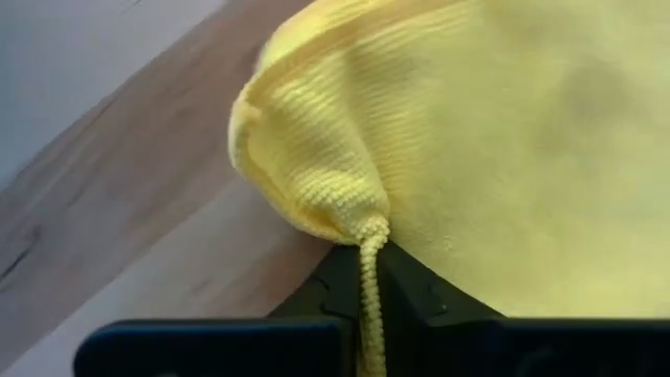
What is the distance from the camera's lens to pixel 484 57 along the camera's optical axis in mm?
106

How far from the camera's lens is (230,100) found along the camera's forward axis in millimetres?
105

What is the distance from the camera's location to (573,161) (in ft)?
0.37

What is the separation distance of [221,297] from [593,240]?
0.13 metres

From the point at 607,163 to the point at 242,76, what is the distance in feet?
0.41

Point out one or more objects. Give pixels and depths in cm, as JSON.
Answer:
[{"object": "cloth", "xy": [313, 189], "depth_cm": 9.6}]

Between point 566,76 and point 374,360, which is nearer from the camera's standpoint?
point 374,360

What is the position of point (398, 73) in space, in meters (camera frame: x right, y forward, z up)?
(0.018, 0.102, 0.035)

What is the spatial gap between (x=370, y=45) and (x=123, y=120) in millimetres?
77

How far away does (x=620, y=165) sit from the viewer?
11.4 cm

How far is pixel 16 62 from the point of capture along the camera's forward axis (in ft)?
0.31

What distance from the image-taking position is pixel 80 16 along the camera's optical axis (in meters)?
0.10

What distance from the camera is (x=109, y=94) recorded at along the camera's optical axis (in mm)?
100

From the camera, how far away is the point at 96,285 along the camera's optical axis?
0.338 ft

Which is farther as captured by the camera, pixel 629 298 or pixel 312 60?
pixel 629 298

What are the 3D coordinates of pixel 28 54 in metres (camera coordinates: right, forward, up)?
(-0.088, 0.096, 0.039)

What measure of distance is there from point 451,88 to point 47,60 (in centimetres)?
11.9
